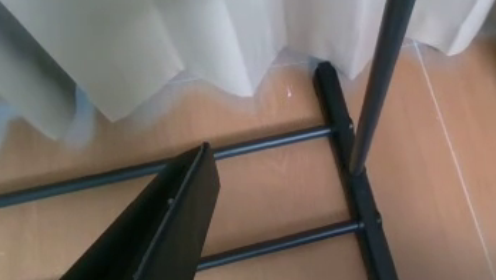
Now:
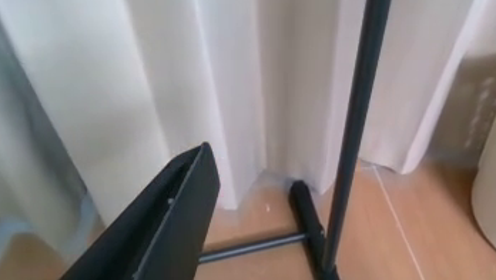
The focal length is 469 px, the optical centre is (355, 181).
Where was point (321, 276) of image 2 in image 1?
[348, 179]
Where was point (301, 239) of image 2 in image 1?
[327, 133]
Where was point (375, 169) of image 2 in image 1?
[417, 46]
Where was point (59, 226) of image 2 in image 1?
[51, 116]
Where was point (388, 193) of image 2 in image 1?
[430, 77]
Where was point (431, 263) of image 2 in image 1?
[474, 166]
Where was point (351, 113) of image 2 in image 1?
[391, 3]
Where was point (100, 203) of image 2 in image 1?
[92, 92]
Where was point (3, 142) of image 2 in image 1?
out of view
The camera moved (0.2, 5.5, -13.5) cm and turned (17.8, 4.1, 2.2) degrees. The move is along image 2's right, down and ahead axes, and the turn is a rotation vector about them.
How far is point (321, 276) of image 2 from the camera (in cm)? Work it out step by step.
Same point in image 1: (348, 179)
Lens distortion: small
Without the rotation = (348, 179) rotated by (-17.8, -4.1, -2.2) degrees = (316, 331)
Parallax in y = 331 − 276 = 55 px
Pixels from centre = 331 − 181 = 150 px
Depth = (focal length × move down − pixels from centre × move ahead) ÷ parallax = (469 × 5.5 − 150 × (-13.5)) ÷ 55 = (2579.5 − (-2025)) ÷ 55 = 4604.5 ÷ 55 = 83.7 cm
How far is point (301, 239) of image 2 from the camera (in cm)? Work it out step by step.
Same point in image 1: (327, 133)
Lens distortion: small
Without the rotation = (327, 133) rotated by (-17.8, -4.1, -2.2) degrees = (293, 282)
Parallax in y = 282 − 239 = 43 px
Pixels from centre = 282 − 181 = 101 px
Depth = (focal length × move down − pixels from centre × move ahead) ÷ parallax = (469 × 5.5 − 101 × (-13.5)) ÷ 43 = (2579.5 − (-1363.5)) ÷ 43 = 3943 ÷ 43 = 91.7 cm
